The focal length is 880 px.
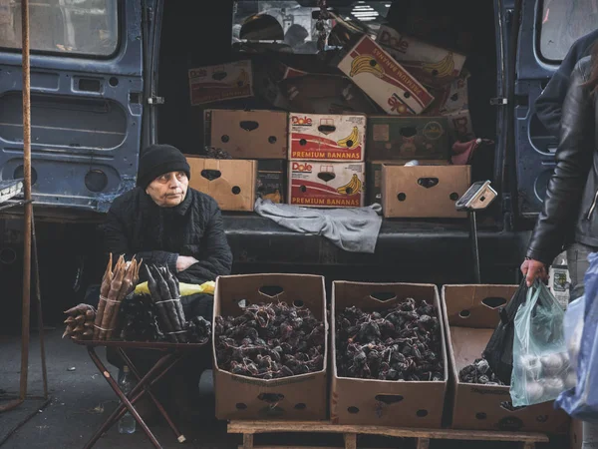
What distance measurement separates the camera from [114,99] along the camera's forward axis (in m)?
5.58

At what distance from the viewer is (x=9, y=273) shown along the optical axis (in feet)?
20.5

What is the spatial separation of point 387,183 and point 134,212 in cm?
185

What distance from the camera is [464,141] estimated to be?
6582 millimetres

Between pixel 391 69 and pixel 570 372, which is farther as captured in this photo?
pixel 391 69

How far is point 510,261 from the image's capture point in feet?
18.5

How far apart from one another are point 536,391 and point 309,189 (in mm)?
3175

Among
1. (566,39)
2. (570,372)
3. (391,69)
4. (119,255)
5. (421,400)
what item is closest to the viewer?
(570,372)

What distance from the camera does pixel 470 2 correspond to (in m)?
7.14

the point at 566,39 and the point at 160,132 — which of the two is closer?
the point at 566,39

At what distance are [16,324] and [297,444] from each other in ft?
9.16

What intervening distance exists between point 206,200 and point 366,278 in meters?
1.48

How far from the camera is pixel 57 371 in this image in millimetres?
5434

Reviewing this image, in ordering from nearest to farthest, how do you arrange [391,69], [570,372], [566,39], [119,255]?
[570,372] → [119,255] → [566,39] → [391,69]

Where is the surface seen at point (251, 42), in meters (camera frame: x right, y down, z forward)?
(-0.43, -1.66, 8.04)

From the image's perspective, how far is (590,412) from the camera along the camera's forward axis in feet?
9.08

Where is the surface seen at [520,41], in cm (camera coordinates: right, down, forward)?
(138, -114, 550)

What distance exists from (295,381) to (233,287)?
2.83ft

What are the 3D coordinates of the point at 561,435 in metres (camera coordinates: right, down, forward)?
(1.27, 1.02, 4.25)

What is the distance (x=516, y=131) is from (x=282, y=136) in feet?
5.62

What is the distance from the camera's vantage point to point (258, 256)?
5.73 m

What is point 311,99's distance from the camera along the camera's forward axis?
6.98 m

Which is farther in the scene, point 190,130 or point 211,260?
point 190,130
